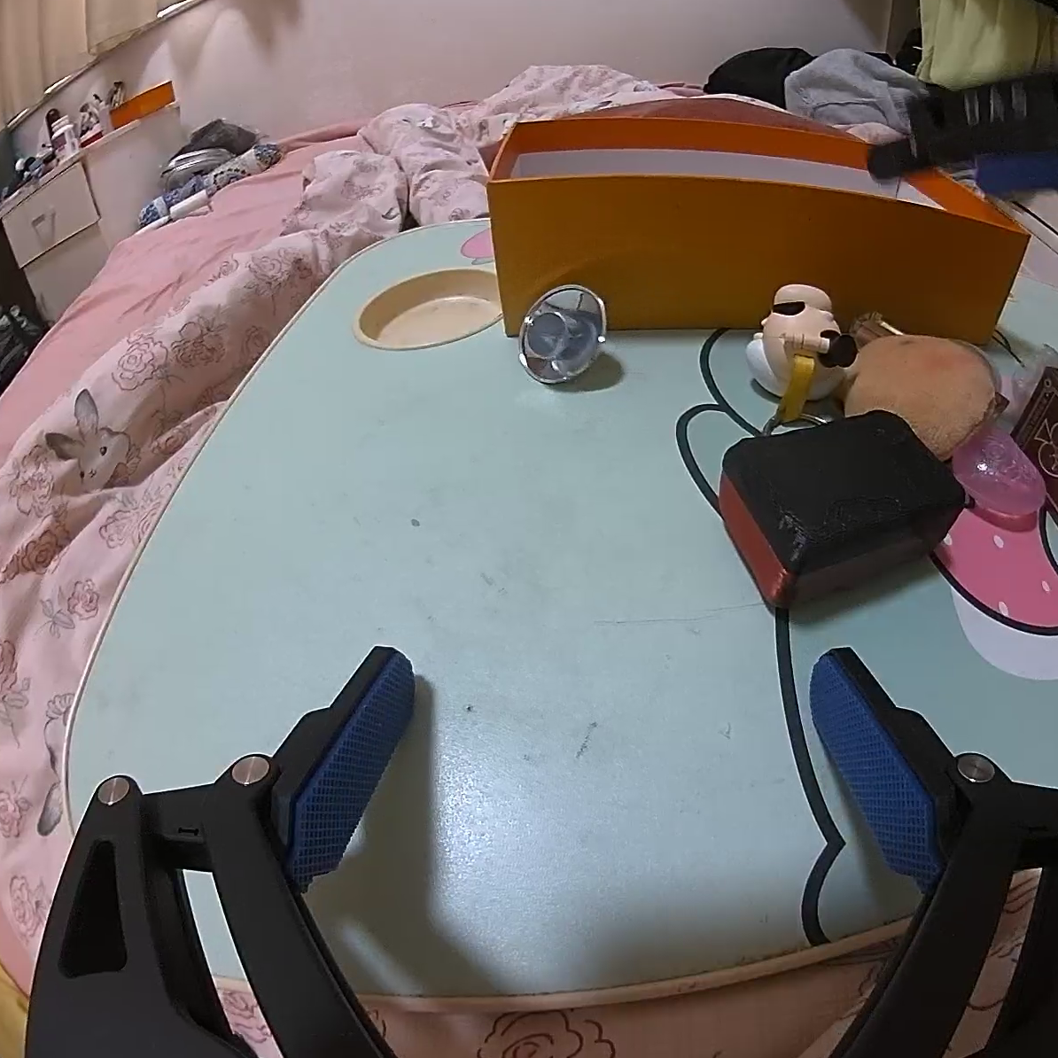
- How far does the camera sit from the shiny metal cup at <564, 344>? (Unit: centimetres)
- approximately 17.5cm
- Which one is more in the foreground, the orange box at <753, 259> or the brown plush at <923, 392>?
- the brown plush
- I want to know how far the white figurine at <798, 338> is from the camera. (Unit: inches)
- approximately 6.3in
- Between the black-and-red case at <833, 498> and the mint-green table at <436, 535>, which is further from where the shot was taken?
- the mint-green table
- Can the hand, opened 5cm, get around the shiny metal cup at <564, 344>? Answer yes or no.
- yes
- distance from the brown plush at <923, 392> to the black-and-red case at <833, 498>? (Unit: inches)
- approximately 2.5in
